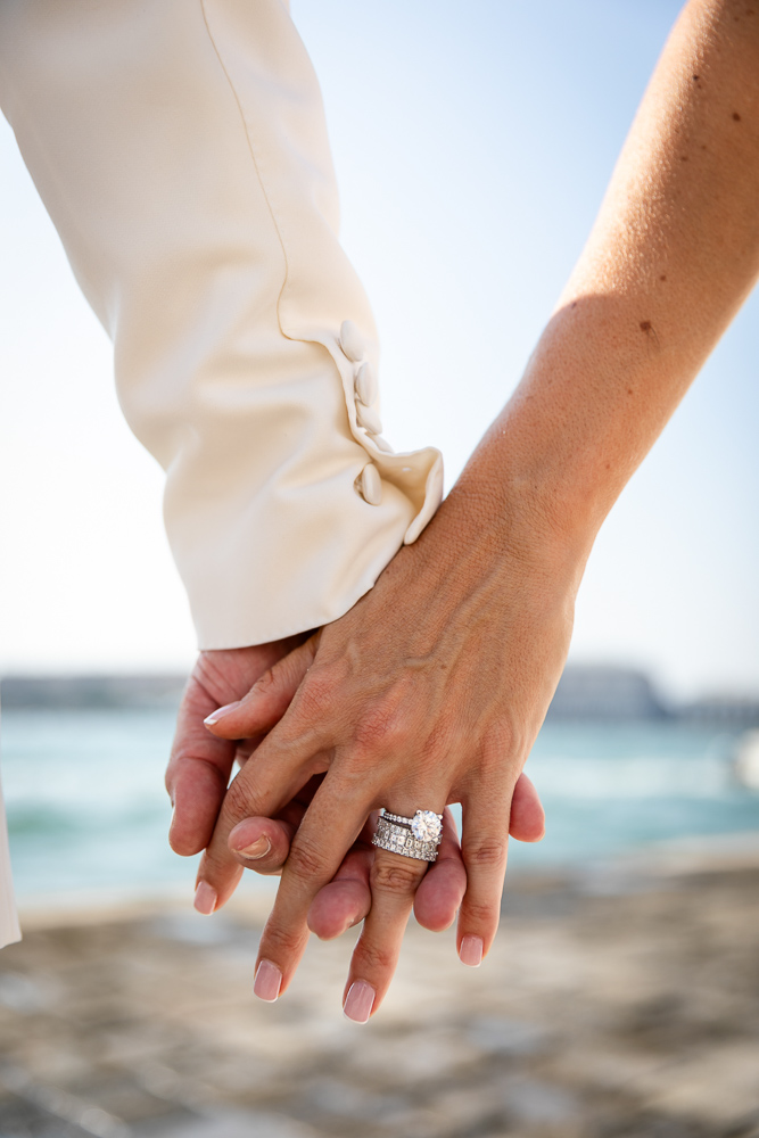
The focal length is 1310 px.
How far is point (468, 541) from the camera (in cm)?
45.2
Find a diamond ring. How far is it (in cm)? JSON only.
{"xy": [410, 834], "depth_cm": 43.0}
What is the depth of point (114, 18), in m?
0.432
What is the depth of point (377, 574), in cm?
45.3
